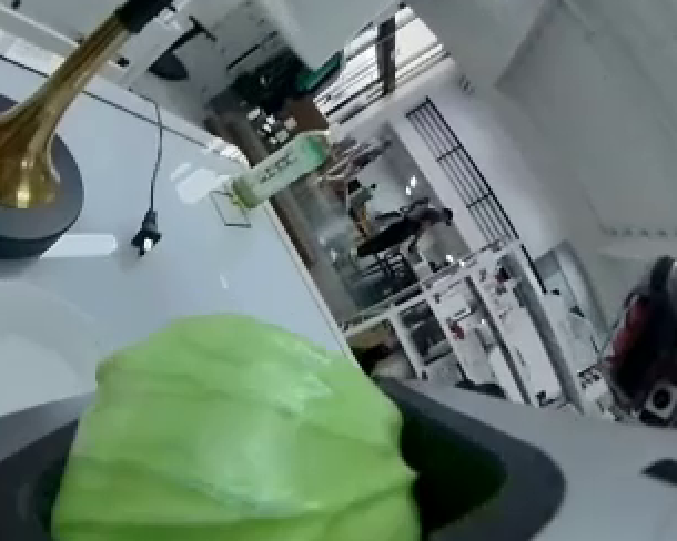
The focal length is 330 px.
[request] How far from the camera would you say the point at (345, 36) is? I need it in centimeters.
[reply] 14
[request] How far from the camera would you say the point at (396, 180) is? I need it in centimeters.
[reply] 658
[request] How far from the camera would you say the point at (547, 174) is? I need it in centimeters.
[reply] 326
